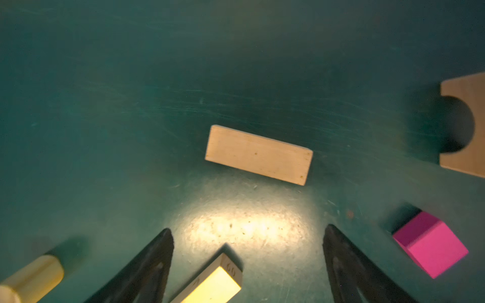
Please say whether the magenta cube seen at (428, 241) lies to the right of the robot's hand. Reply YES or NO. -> YES
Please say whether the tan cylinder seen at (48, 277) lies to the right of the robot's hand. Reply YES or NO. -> NO
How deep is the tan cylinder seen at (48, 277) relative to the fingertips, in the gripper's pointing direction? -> 2.3 cm
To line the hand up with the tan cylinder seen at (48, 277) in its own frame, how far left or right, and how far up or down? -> left: 17.0 cm and down: 8.0 cm
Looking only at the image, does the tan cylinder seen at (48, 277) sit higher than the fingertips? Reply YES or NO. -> NO
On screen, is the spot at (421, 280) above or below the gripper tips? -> below
